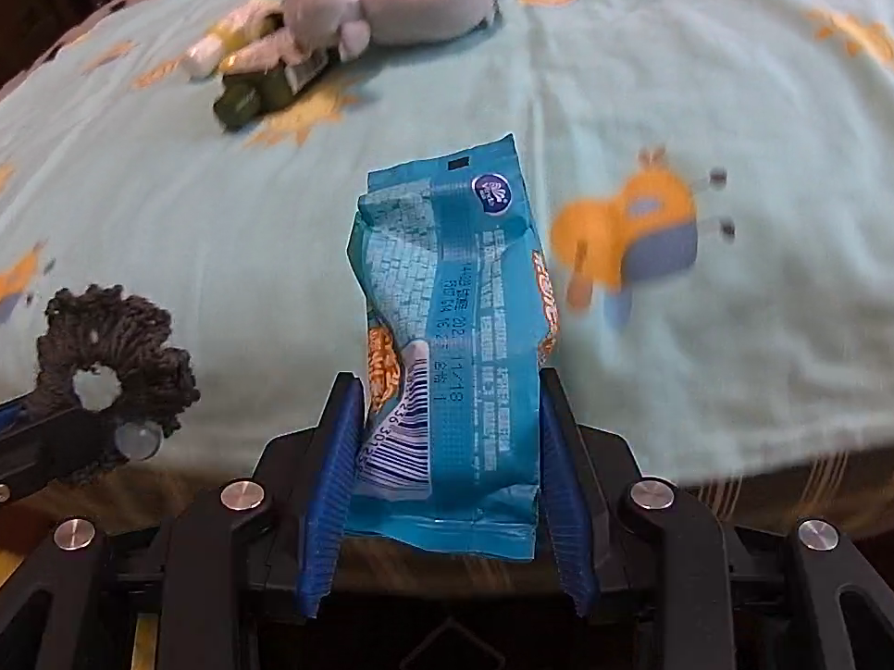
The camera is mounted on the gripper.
The estimated width of the blue snack wrapper at <443, 245> is 0.04 m.
